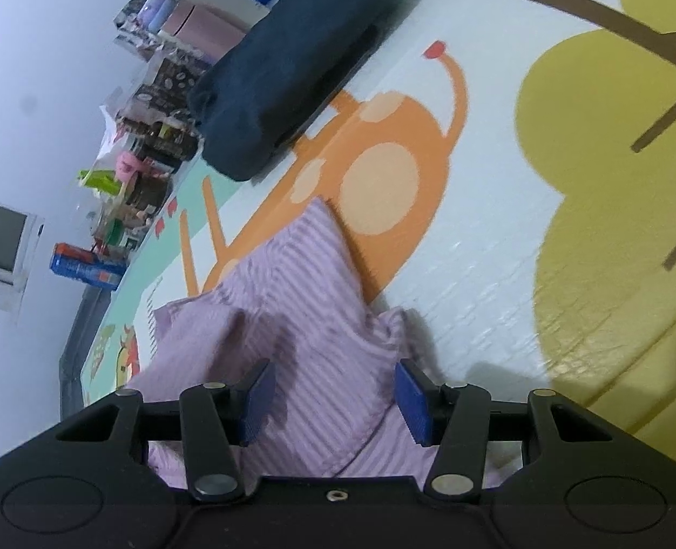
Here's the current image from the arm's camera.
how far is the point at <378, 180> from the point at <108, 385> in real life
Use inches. 27.0 in
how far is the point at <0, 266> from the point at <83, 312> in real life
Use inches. 19.9 in
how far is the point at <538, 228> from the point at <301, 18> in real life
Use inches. 13.6 in
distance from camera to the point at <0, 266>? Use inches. 55.9 in
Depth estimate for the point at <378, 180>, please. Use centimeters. 29.0 cm
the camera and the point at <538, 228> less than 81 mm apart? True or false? false
